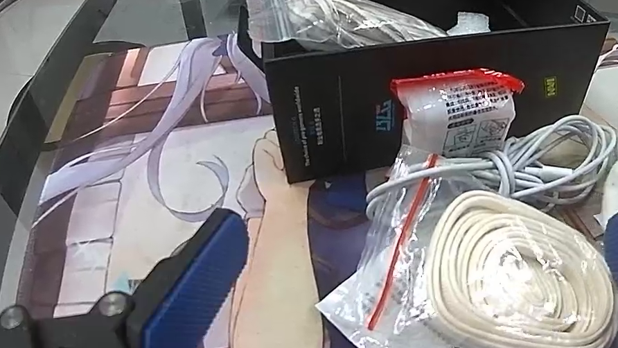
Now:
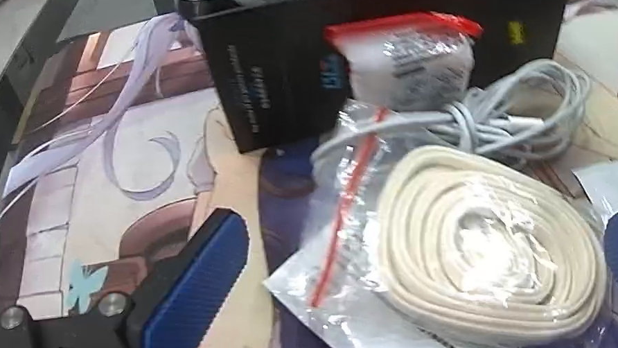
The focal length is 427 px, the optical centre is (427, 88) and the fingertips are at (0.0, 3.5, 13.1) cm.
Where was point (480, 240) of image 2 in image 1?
[515, 274]
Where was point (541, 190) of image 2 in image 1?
[568, 232]
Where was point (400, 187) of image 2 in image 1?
[449, 226]
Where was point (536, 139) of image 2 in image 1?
[564, 186]
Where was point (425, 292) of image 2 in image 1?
[468, 318]
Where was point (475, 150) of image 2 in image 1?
[512, 194]
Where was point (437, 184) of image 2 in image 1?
[481, 224]
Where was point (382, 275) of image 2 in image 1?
[434, 303]
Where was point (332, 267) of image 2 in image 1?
[387, 296]
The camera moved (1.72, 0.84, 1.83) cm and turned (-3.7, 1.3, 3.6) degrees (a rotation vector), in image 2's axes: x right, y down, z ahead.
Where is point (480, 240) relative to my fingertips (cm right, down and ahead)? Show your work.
Match in image 1: (515, 274)
Lens distortion: too large to triangulate
Estimated depth ~ 13.5 cm
Right of the camera ~ 1.7 cm
Down from the camera ~ 5.1 cm
From the fingertips = (right, down, depth) - fingertips = (1.7, 5.1, 13.5) - (0.0, 3.5, 13.1) = (1.7, 1.6, 0.4) cm
Between the fingers? maybe
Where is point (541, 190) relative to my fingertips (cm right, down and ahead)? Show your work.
Match in image 1: (568, 232)
Lens distortion: too large to triangulate
Estimated depth ~ 15.5 cm
Right of the camera ~ 4.3 cm
Down from the camera ~ 3.9 cm
From the fingertips = (right, down, depth) - fingertips = (4.3, 3.9, 15.5) - (0.0, 3.5, 13.1) = (4.3, 0.4, 2.4) cm
Between the fingers? no
